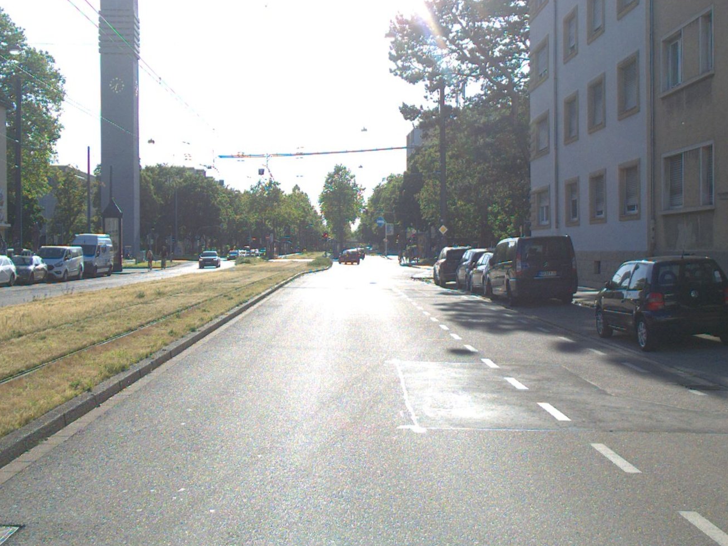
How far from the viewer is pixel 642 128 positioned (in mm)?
27186

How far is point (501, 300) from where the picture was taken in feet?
94.0

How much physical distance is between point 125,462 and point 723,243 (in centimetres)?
1830

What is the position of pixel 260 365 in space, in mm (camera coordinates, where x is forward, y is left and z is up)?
(12492, 1447, -1216)

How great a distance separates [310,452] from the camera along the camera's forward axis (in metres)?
7.04

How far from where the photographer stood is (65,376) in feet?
33.2

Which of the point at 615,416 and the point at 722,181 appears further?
the point at 722,181

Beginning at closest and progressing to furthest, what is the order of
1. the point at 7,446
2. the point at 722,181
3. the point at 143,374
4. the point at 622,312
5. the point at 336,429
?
the point at 7,446, the point at 336,429, the point at 143,374, the point at 622,312, the point at 722,181

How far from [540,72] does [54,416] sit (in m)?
36.6

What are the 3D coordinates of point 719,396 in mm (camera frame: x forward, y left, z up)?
(10531, -4151, -1371)

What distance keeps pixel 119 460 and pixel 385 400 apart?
3647mm

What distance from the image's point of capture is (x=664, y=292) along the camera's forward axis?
47.9ft

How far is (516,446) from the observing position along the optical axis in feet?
24.5

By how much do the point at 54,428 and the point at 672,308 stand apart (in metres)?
10.5

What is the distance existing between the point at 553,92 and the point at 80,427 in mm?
33232

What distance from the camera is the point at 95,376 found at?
10014mm

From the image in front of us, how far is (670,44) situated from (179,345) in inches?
701

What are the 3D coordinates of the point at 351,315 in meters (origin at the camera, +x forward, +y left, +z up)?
(21.62, 0.29, -0.98)

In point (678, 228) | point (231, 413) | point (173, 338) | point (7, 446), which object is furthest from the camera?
point (678, 228)

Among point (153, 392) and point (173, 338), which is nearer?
point (153, 392)

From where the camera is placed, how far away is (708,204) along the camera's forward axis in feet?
72.9

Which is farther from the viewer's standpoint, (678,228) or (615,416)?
(678,228)

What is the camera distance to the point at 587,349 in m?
15.3
